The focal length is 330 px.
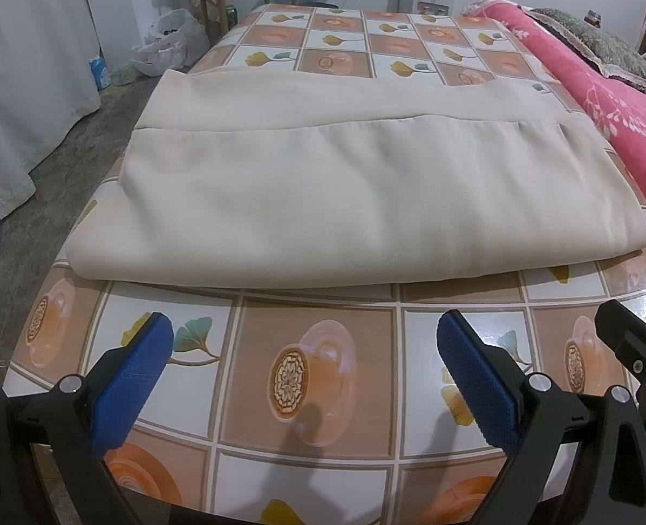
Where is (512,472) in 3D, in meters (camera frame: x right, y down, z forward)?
(0.037, 0.042, 0.046)

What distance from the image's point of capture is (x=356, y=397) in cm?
17.4

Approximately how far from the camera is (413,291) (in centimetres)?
20.9

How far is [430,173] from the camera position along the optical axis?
0.200 m

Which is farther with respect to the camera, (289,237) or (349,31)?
(349,31)

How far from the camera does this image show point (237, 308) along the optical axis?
19.9 centimetres

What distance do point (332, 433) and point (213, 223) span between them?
14.0 cm

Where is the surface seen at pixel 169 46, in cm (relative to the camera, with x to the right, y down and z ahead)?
(-74.4, -103.5, 122.6)

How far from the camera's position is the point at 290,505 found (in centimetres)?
14.0

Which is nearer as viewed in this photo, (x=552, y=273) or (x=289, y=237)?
(x=289, y=237)

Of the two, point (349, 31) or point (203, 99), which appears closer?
point (203, 99)

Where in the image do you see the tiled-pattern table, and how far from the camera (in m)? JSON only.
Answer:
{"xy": [319, 366], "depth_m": 0.182}

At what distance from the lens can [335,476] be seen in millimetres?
150

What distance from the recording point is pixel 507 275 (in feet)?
0.707

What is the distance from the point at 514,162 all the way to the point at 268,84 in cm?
22.2

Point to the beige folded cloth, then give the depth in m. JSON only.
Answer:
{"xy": [346, 199], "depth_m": 0.199}

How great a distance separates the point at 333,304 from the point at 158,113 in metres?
0.218

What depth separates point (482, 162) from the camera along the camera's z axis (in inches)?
8.34

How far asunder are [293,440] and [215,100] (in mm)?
274
